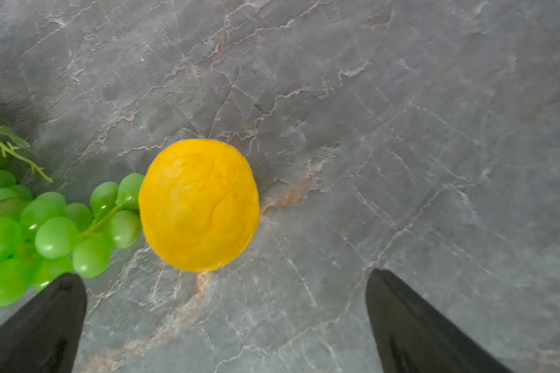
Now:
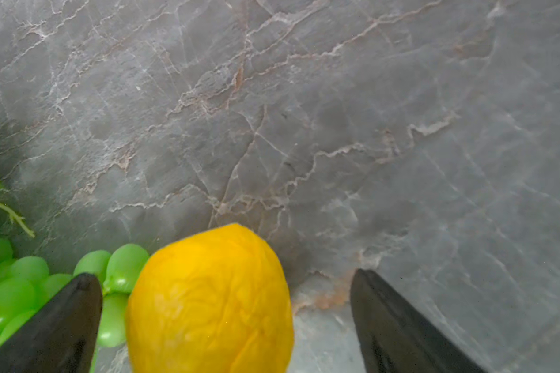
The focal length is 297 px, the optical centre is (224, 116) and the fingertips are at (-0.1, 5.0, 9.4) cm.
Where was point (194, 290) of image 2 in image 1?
[190, 161]
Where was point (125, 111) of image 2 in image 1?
[131, 77]
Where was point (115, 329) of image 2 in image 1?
[125, 232]
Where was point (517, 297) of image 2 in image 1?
[410, 179]
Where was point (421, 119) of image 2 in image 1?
[347, 66]
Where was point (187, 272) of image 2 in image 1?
[184, 152]
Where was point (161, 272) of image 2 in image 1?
[167, 155]
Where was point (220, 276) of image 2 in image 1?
[207, 155]
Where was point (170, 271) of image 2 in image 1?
[173, 153]
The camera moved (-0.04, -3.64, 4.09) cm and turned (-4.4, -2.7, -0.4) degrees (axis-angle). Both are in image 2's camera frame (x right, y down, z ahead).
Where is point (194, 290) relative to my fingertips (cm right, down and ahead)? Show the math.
In image 1: (190, 161)
Lens distortion: small
Without the rotation = (190, 161) rotated by (4.4, 2.7, 0.4) degrees = (204, 138)
Disparity in y = 138 − 290 = -152 px
Pixels from centre = 138 − 116 = 22 px
Depth = (focal length × move down − pixels from centre × move ahead) ÷ disparity = (297 × (-3.64) − 22 × 4.09) ÷ (-152) = (-1081.08 − 89.98) ÷ (-152) = -1171.06 ÷ (-152) = 7.7 cm
Right of the camera ≈ -0.8 cm
Down from the camera ≈ 4.2 cm
From the fingertips = (right, down, depth) − fingertips = (-0.8, 4.2, 7.7) − (-0.1, 5.0, 9.4) = (-0.7, -0.8, -1.7) cm
Would closing now pinch that exact spot? maybe
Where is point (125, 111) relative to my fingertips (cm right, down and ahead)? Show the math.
In image 1: (131, 77)
Lens distortion: small
Without the rotation = (131, 77) rotated by (4.4, 2.7, 0.4) degrees = (145, 54)
Disparity in y = 54 − 111 = -57 px
Pixels from centre = 54 − 116 = -62 px
Depth = (focal length × move down − pixels from centre × move ahead) ÷ disparity = (297 × (-3.64) − (-62) × 4.09) ÷ (-57) = (-1081.08 − (-253.58)) ÷ (-57) = -827.5 ÷ (-57) = 14.5 cm
Right of the camera = (x − centre x) × depth ÷ focal length = (125 − 224) × 14.5 ÷ 297 = -4.8 cm
Down from the camera = (y − centre y) × depth ÷ focal length = (111 − 116) × 14.5 ÷ 297 = -0.2 cm
From the fingertips = (right, down, depth) − fingertips = (-4.8, -0.2, 14.5) − (-0.1, 5.0, 9.4) = (-4.7, -5.2, 5.1) cm
Would closing now pinch that exact spot? no
